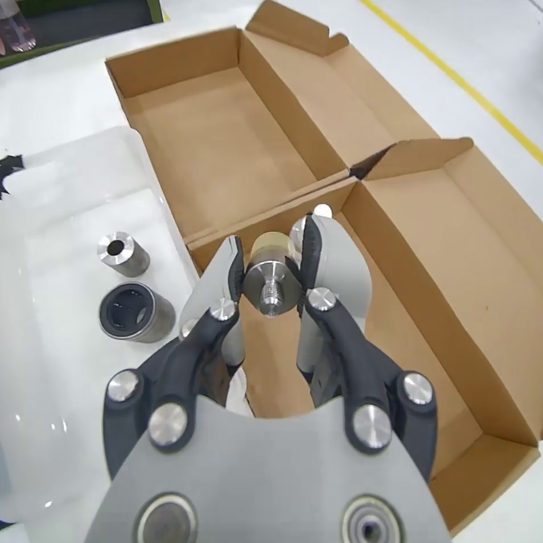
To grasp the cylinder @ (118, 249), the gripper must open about 3.7 cm.
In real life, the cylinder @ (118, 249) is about 5.8 cm long.
